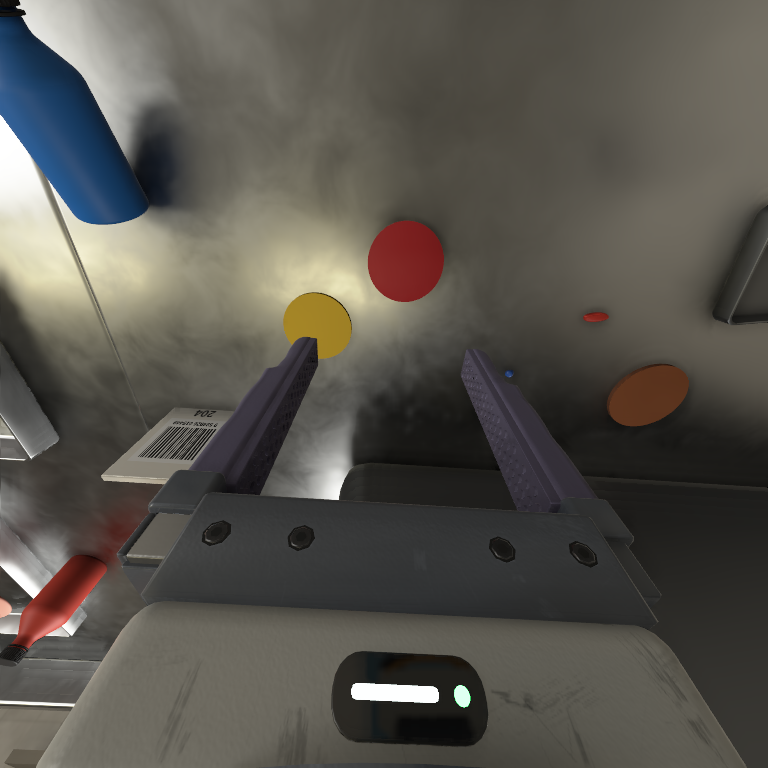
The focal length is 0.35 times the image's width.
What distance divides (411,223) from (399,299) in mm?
71

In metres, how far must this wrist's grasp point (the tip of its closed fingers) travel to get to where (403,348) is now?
0.187

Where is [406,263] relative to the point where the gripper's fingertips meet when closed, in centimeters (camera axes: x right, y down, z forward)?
(1.8, -10.5, 13.0)

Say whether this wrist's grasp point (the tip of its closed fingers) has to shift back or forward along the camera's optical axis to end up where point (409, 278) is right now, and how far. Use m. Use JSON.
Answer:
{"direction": "forward", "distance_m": 0.137}

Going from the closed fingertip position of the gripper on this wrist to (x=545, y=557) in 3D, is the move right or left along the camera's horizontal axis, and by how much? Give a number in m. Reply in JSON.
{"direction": "right", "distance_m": 0.025}

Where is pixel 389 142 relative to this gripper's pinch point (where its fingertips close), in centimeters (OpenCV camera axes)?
(0.1, -19.2, 8.9)

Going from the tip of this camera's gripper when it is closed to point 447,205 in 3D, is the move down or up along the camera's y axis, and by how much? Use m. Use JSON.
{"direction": "up", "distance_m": 0.151}

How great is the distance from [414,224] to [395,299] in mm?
72

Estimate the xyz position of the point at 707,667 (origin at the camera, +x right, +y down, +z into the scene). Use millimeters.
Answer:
(260, 228, 241)

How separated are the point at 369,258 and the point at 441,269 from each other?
0.239ft

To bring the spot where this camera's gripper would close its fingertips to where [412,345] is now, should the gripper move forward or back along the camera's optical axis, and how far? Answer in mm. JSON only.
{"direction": "forward", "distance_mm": 182}

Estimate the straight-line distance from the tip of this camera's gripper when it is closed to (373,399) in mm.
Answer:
224

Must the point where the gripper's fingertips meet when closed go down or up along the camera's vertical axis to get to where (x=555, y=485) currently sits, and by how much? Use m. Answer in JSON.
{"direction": "down", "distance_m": 0.043}

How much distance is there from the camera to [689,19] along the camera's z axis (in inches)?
8.61

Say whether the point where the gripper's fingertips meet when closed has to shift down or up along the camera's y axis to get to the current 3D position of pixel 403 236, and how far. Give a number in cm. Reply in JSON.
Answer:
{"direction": "up", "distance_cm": 12.5}

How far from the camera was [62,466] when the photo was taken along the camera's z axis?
48.5cm

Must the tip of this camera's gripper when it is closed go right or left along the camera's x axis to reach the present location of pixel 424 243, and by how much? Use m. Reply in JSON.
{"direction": "right", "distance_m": 0.035}

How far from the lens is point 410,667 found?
39 mm

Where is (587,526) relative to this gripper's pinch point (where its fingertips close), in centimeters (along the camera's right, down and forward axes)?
(3.7, 4.4, -10.7)

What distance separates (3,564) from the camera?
1.832ft
